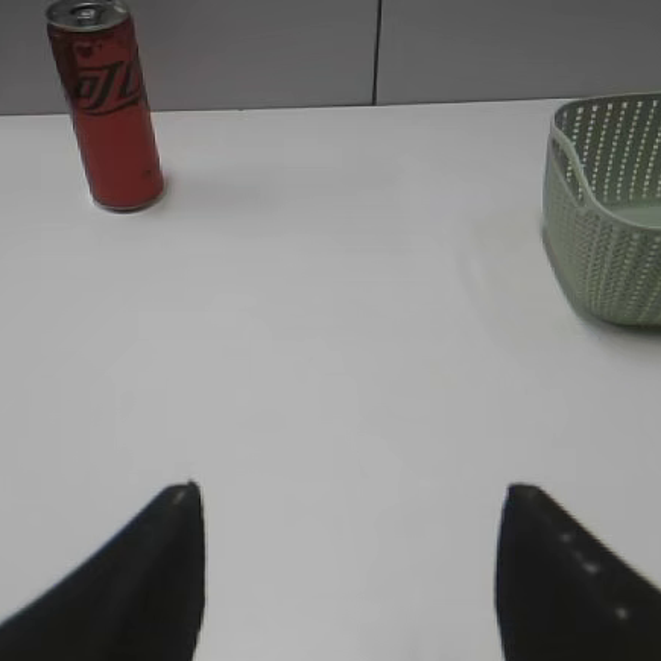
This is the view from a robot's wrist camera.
**In the gripper's frame of reference, is the red drink can up or down from the jaws' axis, and how much? Tell me briefly.**
About 43 millimeters up.

**Give me the side offset to the red drink can, measured from the fingertips. Tell me briefly.**
Probably 156 millimeters left.

**How far is the red drink can beyond where the jaws currently end, along the gripper axis? Tell me briefly.**
Looks like 419 millimeters.

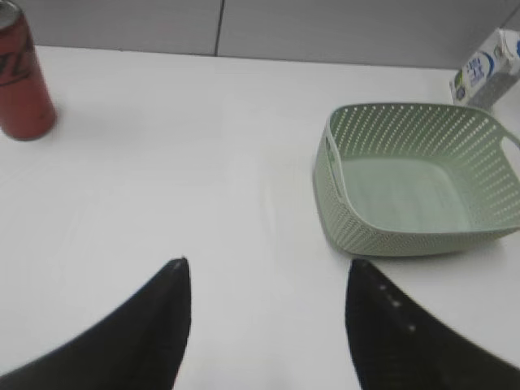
**In the gripper's frame of reference, is the red can up or down from the jaws' axis, and how much? Tell me briefly.**
About 35 millimeters up.

**Give me the side offset to the red can, measured from the fingertips. Tell me briefly.**
Probably 209 millimeters left.

**How far is the red can beyond where the jaws currently end, along the gripper axis? Tell me briefly.**
Looks like 258 millimeters.

